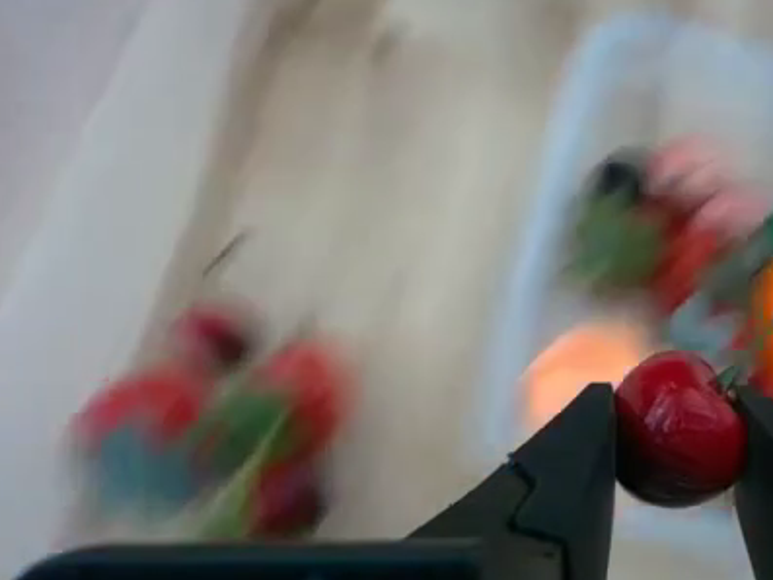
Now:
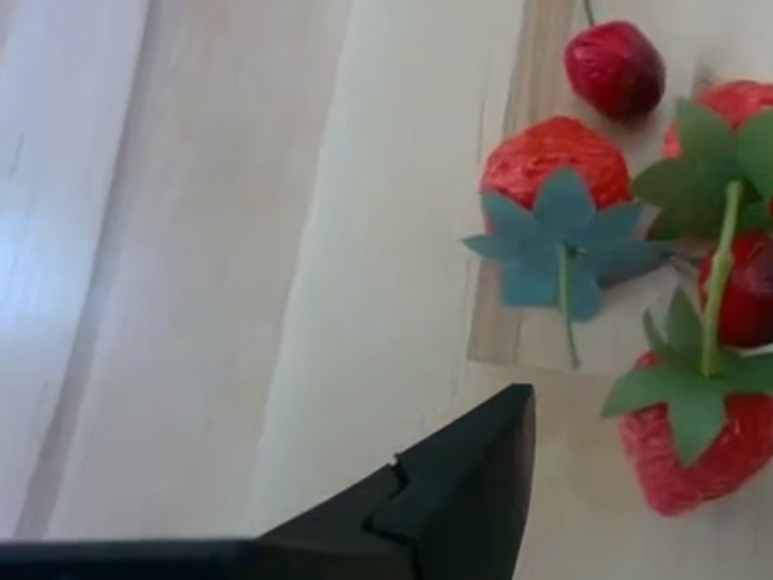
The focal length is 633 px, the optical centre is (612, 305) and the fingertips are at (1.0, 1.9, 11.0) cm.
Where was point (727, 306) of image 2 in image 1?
[248, 506]
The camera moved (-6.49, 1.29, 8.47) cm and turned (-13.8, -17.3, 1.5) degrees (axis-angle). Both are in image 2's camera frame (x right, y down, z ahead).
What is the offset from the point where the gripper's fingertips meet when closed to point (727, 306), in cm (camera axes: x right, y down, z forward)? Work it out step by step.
Match in image 1: (248, 506)
Lens distortion: small
Without the rotation = (248, 506) rotated by (13.8, 17.3, -1.5) degrees = (483, 339)
Parallax in x = 483 − 727 = -244 px
Pixels from centre = 483 − 612 = -129 px
Depth = (focal length × move right − pixels from centre × move ahead) ÷ parallax = (633 × (-6.49) − (-129) × 8.47) ÷ (-244) = (-4108.17 − (-1092.63)) ÷ (-244) = -3015.54 ÷ (-244) = 12.4 cm
Right of the camera = (x − centre x) × depth ÷ focal length = (727 − 612) × 12.4 ÷ 633 = 2.3 cm
Down from the camera = (y − centre y) × depth ÷ focal length = (306 − 305) × 12.4 ÷ 633 = 0.0 cm
Offset = (right, down, depth) − fingertips = (2.3, 0.0, 12.4) − (1.0, 1.9, 11.0) = (1.3, -1.9, 1.4) cm
Between the fingers? no
